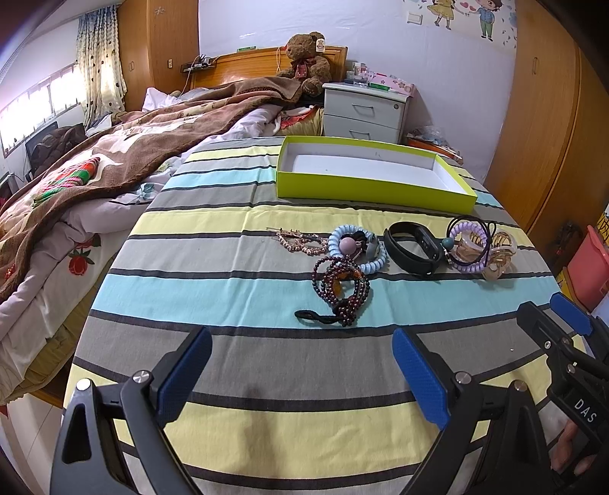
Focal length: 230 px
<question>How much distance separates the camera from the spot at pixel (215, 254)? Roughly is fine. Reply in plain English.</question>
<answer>Close to 21 centimeters.</answer>
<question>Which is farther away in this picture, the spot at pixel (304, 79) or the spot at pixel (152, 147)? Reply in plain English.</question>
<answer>Farther: the spot at pixel (304, 79)</answer>
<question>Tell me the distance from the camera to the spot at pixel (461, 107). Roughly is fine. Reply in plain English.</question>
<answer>93 centimeters.</answer>
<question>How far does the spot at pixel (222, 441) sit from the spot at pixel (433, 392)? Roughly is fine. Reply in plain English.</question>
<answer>About 12 centimeters apart.</answer>
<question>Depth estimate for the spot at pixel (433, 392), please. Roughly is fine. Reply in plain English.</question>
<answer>Estimated at 7 centimeters.</answer>
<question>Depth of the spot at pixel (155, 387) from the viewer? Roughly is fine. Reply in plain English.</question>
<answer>The camera is 6 centimeters from the spot at pixel (155, 387).</answer>
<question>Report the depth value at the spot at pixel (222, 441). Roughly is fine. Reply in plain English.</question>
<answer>The camera is 10 centimeters from the spot at pixel (222, 441).</answer>
